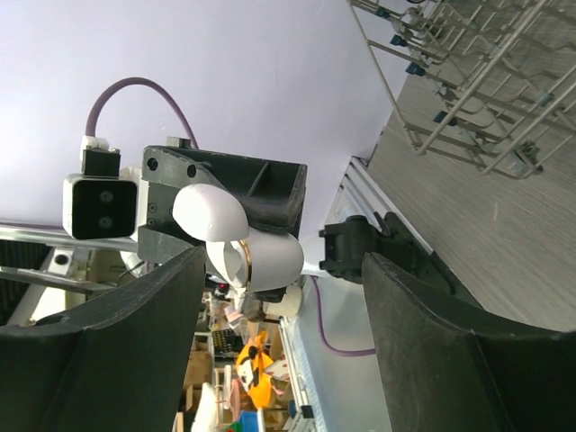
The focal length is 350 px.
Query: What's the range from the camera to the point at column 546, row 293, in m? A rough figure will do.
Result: Depth: 0.35 m.
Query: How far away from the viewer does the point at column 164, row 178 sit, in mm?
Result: Roughly 211 mm from the viewpoint.
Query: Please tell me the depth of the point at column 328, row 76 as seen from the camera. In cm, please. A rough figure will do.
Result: Depth: 67 cm.
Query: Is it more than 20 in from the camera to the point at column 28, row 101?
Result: Yes
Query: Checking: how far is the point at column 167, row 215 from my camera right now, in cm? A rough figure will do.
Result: 23 cm or so.
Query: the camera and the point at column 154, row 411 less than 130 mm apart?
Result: Yes
